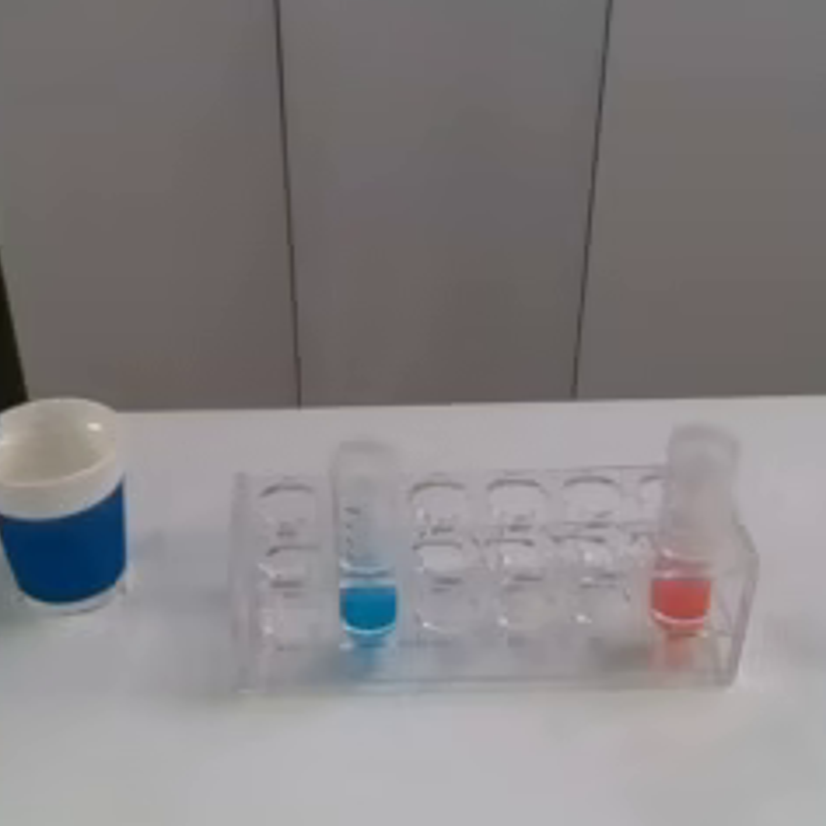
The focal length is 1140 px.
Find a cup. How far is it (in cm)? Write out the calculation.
Position in the image: (54, 456)
Opposite edges: (54, 400), (54, 607)
Size in the image = 607 - 400 = 207 px
Real size ≈ 10.7 cm
Distance from the camera = focal length · real size / size in the image = 1140 · 10.7 / 207 = 58.9 cm
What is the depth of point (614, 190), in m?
1.452
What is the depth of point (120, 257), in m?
1.393
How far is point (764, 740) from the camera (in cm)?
50.6
